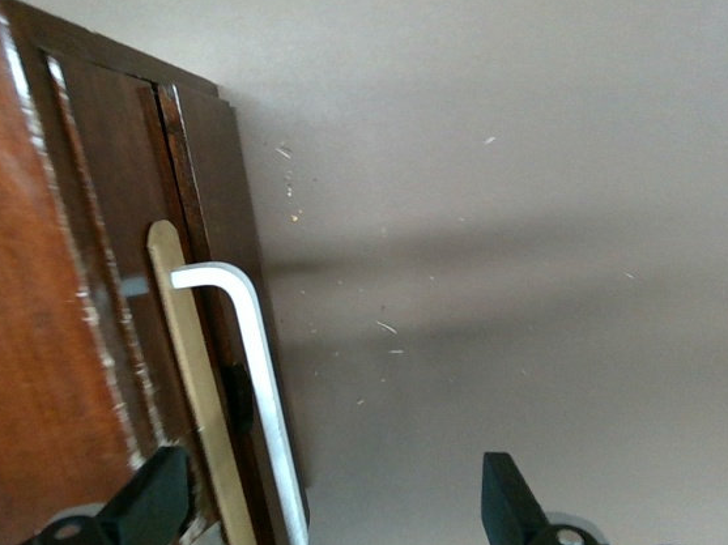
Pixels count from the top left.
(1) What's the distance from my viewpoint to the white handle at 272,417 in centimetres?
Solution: 22.5 cm
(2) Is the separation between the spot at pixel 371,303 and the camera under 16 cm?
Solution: No
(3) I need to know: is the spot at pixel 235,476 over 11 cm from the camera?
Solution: Yes
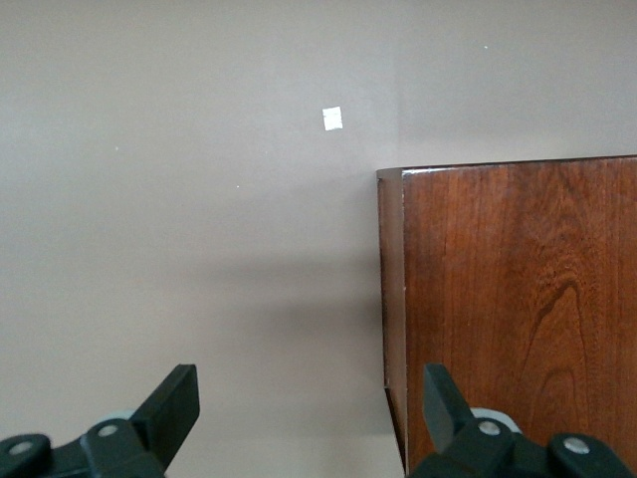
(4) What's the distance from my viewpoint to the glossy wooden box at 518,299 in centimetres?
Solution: 36.7 cm
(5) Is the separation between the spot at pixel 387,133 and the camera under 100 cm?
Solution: Yes
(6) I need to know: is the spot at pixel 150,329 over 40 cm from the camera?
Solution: Yes
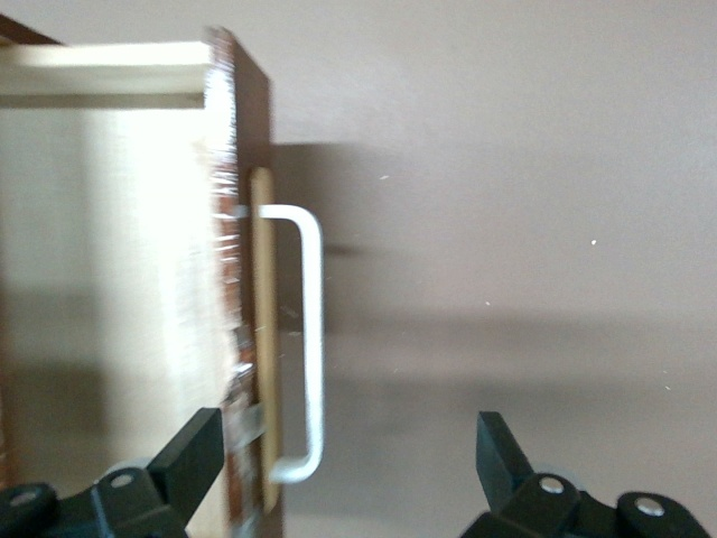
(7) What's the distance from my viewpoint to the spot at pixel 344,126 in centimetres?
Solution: 37.7 cm
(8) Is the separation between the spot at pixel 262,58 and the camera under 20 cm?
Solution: No
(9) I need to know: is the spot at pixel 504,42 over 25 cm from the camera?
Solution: Yes
